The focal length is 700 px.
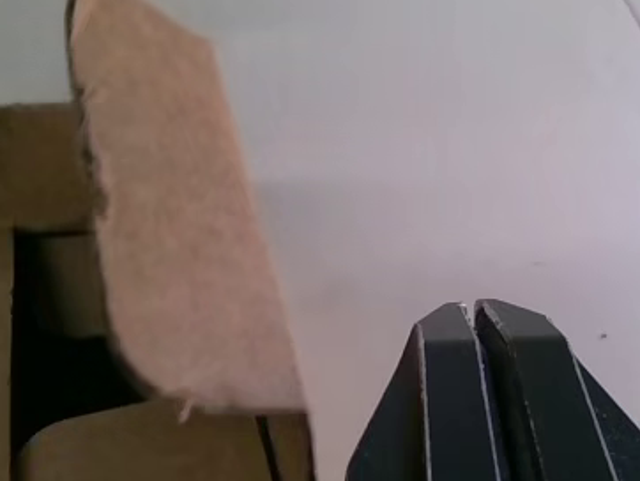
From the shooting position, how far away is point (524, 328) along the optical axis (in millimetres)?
77

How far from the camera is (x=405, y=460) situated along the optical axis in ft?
0.206

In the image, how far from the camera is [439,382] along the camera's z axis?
7.0cm

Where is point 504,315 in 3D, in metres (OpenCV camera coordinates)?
(0.022, 0.009, 0.081)

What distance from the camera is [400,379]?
0.073 m

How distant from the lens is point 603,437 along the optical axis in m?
0.062

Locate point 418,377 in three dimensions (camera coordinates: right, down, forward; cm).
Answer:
(1.0, 1.5, 7.2)

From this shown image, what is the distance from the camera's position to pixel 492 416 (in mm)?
66

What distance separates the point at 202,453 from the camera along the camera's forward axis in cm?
10.4

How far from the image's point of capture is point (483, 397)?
68 mm

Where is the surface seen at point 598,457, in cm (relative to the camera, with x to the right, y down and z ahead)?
(2.6, 2.0, 6.0)

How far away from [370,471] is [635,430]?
26mm

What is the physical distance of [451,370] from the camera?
7.1cm
